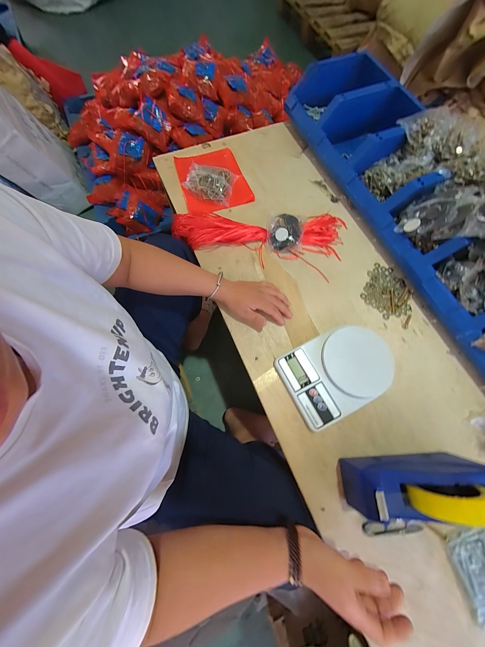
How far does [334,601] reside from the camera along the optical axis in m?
0.26

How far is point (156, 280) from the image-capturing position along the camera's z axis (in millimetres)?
426

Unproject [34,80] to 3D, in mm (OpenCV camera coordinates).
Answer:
(-901, -1055, 945)

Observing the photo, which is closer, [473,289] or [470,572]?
[470,572]

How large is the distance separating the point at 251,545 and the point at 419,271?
0.60 metres

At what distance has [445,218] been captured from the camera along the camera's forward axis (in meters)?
0.43

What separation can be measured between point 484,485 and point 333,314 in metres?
0.34

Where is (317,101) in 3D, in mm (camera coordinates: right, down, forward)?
(229, -679, 669)

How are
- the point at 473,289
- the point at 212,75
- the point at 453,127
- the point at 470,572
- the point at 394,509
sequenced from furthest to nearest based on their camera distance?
the point at 212,75
the point at 453,127
the point at 473,289
the point at 470,572
the point at 394,509

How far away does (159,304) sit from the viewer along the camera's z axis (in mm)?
499

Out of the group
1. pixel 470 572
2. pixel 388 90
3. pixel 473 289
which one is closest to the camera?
pixel 470 572

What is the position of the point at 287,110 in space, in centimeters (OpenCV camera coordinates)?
(13.8, -64.8, 66.5)

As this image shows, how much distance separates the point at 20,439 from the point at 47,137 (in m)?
1.34

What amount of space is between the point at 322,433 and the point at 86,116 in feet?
4.80

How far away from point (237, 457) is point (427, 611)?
35.7 cm

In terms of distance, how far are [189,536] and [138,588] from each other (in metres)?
0.13

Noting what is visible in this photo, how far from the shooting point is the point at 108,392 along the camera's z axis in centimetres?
24.4

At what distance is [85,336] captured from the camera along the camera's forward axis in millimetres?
230

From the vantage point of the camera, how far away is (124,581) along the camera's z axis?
0.18 meters

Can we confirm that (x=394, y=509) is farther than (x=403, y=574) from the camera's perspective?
No

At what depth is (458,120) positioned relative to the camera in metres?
0.48

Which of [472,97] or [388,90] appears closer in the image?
[388,90]

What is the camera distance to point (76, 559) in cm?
14.8
